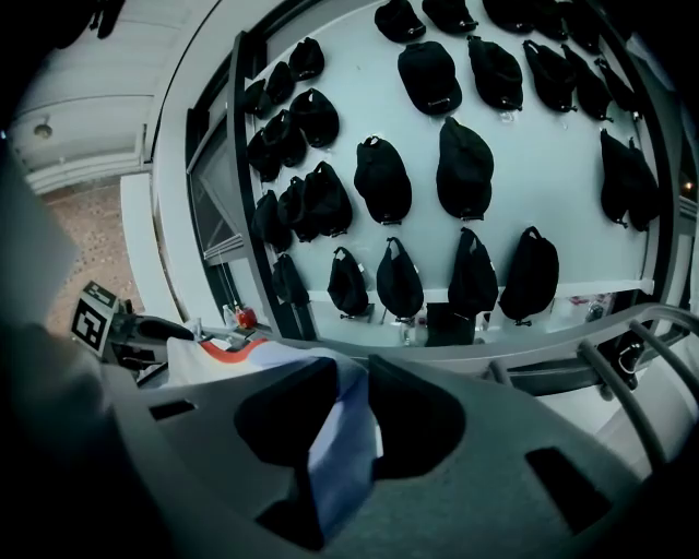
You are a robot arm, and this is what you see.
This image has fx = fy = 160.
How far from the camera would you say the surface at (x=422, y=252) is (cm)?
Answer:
Roughly 47.0 centimeters
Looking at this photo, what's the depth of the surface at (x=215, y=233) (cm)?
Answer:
Roughly 118.9 centimeters
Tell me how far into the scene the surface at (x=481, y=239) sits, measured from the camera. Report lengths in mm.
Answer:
Roughly 375 millimeters
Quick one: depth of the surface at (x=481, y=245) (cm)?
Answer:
Roughly 37.1 centimeters
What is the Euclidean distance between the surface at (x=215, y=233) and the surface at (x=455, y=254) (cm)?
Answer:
Roughly 170.2 centimeters
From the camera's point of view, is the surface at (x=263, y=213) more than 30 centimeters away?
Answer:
Yes
